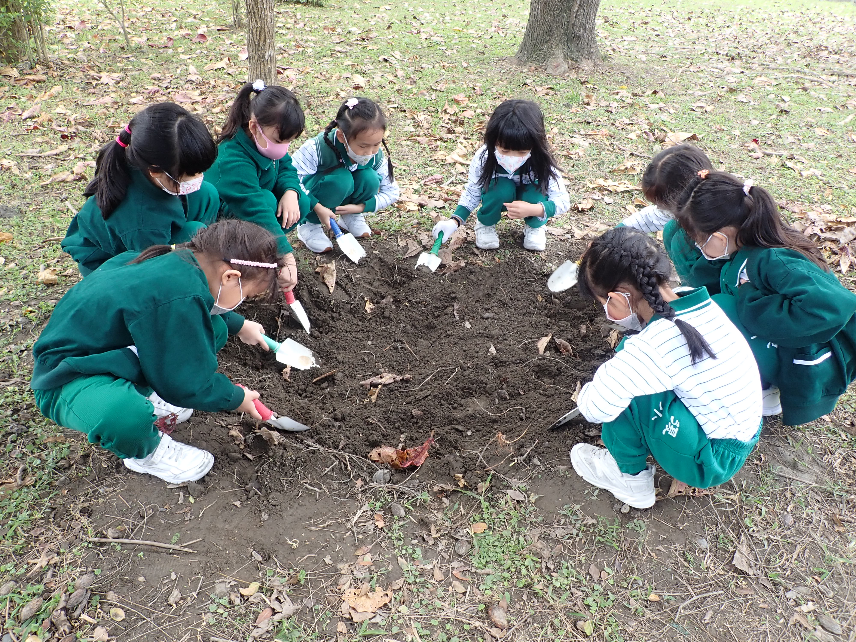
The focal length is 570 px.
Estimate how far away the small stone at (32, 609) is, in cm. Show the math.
Opposite edges: (42, 597), (19, 620)
Real span ≈ 10.9 cm
Apparent span = √((42 − 19)² + (620 − 597)²) = 33 px
Depth = focal length × real span ÷ apparent span = 570 × 10.9 ÷ 33 = 188.3 cm
